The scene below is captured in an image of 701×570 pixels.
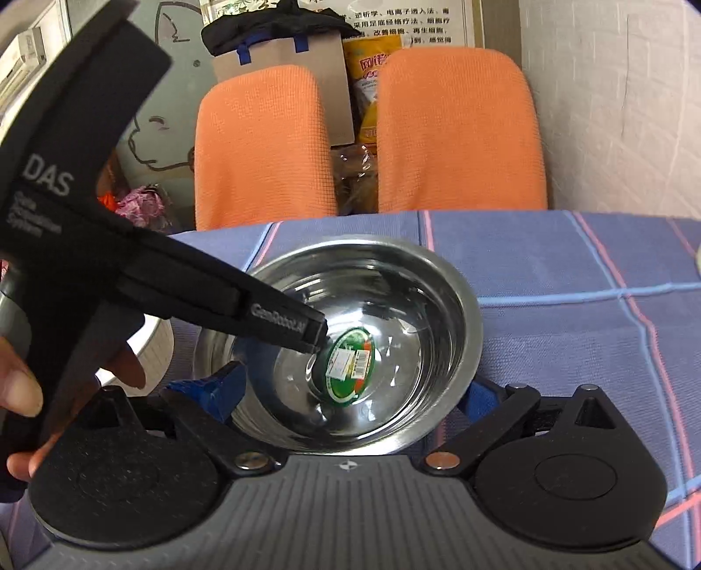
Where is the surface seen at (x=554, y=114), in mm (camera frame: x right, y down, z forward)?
(557, -473, 678)

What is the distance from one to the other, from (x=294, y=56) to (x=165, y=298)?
37.77 inches

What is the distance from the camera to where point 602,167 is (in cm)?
50.8

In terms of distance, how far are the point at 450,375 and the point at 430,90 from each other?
655 millimetres

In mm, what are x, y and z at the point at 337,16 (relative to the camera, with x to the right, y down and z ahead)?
(-45, -865, 780)

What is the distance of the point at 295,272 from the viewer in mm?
181

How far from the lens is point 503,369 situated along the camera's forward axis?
0.544ft

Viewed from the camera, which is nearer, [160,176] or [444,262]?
[444,262]

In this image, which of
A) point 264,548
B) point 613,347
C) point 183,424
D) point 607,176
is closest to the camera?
point 264,548

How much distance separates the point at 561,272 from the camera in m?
0.210

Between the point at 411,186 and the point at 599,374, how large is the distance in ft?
1.934

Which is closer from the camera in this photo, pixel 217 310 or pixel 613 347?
pixel 217 310

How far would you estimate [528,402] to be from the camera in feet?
0.254

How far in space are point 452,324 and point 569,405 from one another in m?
0.072

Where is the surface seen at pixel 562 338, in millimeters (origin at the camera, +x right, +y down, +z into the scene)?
(131, 32, 170)

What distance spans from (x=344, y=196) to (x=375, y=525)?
88.3cm

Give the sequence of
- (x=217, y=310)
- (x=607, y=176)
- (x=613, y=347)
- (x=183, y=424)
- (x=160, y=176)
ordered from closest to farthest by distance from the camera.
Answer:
(x=183, y=424) < (x=217, y=310) < (x=613, y=347) < (x=607, y=176) < (x=160, y=176)

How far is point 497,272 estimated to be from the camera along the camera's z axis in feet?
0.730

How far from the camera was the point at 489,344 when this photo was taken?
179 millimetres

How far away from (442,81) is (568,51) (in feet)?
1.196

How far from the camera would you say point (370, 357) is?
156 mm

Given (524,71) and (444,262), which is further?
(524,71)

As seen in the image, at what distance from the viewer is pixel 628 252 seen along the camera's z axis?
0.212 metres
